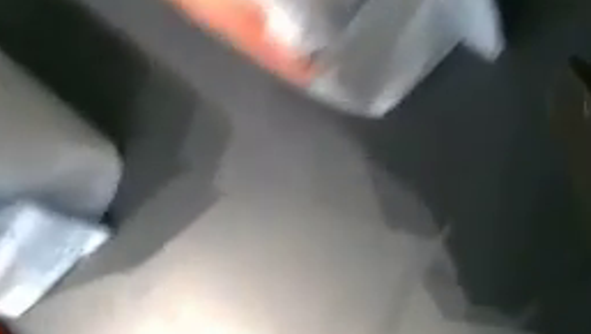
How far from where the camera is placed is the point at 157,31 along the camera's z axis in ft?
0.888

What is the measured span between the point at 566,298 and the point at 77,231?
15.2 centimetres

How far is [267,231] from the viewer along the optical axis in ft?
0.839

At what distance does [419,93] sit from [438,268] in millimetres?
56

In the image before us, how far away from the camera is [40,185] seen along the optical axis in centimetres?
22.7

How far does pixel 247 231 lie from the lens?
257mm

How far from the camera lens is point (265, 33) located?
0.164m

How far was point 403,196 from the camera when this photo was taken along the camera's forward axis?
0.249 meters

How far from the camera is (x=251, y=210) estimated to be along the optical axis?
0.258 m

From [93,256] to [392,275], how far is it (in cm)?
10.4

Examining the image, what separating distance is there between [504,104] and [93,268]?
0.149 m

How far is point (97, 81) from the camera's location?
0.903 feet

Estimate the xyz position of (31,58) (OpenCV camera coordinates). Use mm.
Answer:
(-104, -42, 285)

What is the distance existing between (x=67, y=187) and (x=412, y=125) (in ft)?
0.371

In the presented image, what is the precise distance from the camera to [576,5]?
24.7cm

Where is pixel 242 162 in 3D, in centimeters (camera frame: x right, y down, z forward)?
(-1.9, -0.2, 26.0)

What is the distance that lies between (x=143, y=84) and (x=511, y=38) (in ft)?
0.410

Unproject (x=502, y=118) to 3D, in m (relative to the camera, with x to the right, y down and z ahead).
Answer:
(0.063, -0.015, 0.246)
